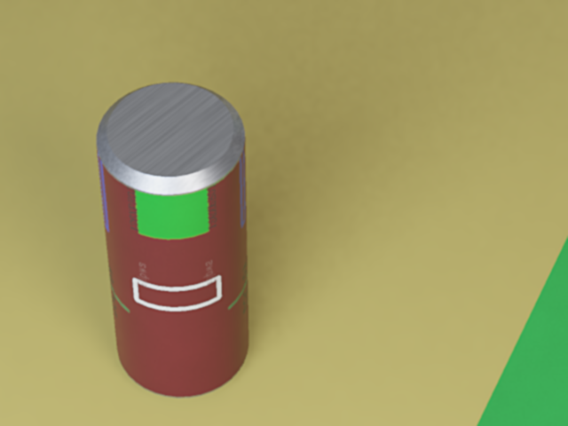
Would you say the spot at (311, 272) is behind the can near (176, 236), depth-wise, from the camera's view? yep
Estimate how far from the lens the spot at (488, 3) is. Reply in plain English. It's about 0.973m away.
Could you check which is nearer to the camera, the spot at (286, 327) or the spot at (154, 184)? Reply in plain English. The spot at (154, 184) is closer.
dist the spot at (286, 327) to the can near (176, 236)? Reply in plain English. Around 0.120m.
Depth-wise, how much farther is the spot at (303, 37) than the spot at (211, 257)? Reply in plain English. 0.194m behind.
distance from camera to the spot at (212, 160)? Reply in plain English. It's roughly 0.736m from the lens.
